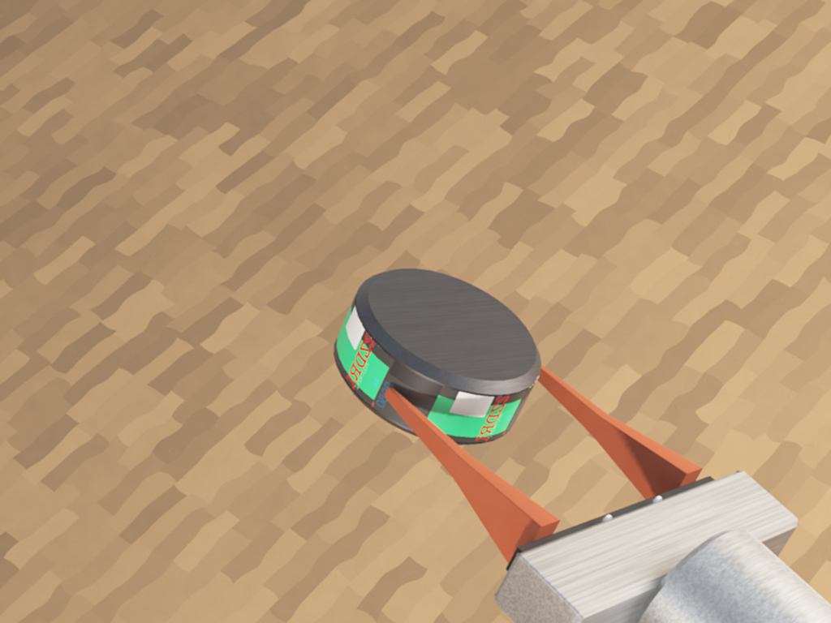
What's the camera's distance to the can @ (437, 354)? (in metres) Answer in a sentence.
I'd say 0.79 meters.
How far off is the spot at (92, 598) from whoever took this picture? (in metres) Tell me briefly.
About 2.25 meters from the camera.
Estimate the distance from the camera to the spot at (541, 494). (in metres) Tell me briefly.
About 2.27 meters.
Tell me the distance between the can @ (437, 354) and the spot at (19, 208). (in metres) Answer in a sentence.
They're about 1.98 meters apart.
